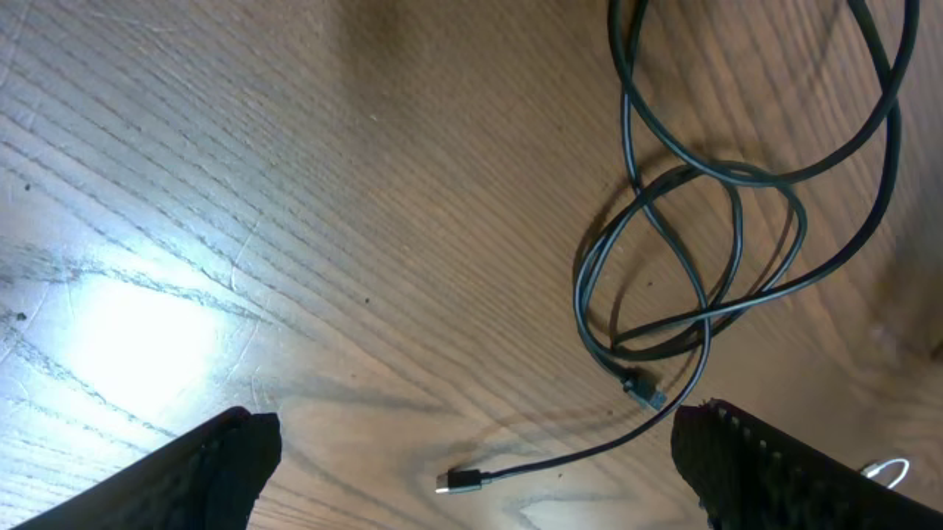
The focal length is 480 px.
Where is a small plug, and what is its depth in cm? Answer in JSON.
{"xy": [457, 480], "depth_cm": 28.6}
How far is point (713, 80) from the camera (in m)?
0.230
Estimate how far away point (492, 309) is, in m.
0.247
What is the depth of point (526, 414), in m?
0.288
